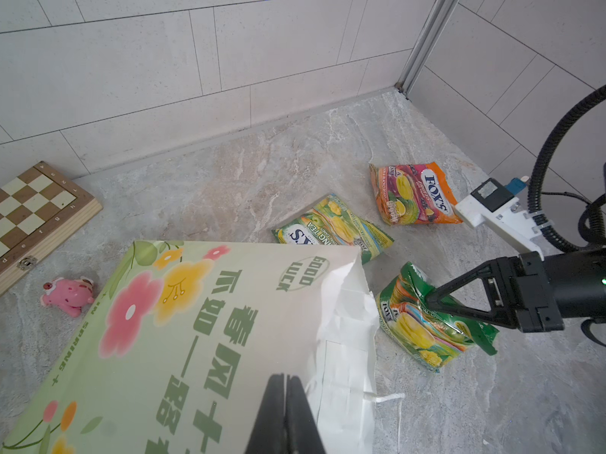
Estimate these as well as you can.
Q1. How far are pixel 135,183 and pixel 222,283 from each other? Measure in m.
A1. about 0.382m

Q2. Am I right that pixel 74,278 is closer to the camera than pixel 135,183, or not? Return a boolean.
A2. true

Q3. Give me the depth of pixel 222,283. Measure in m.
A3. about 0.159m

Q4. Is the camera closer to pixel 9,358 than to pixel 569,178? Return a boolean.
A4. true

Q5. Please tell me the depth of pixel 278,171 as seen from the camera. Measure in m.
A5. about 0.504m

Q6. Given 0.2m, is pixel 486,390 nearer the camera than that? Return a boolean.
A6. false

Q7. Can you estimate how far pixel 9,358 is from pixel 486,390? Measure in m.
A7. about 0.628m

